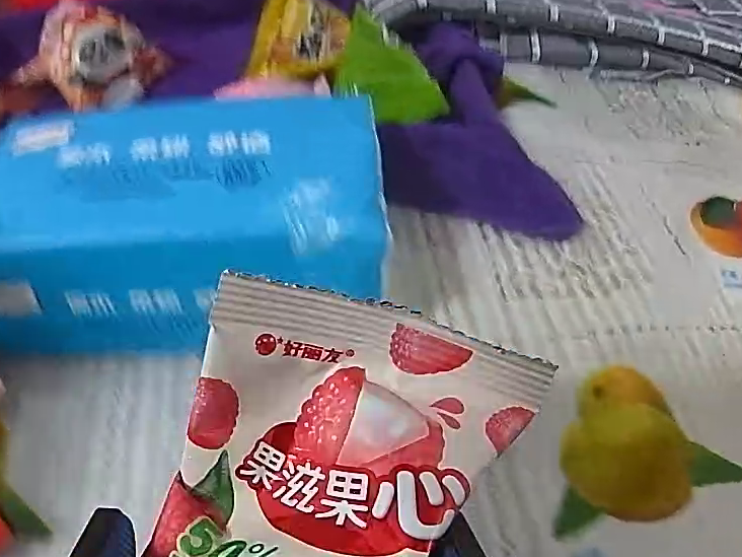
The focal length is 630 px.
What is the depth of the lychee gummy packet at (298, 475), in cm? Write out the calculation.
Actual size ≈ 4.8 cm
Edges: (186, 443), (452, 520)
Apparent size = √((452 - 186)² + (520 - 443)²) = 277 px
Distance from the camera = focal length × actual size / apparent size = 630 × 4.8 / 277 = 10.9 cm
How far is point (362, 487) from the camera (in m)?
0.104
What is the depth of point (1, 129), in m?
0.322
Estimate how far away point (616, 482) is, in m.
0.188
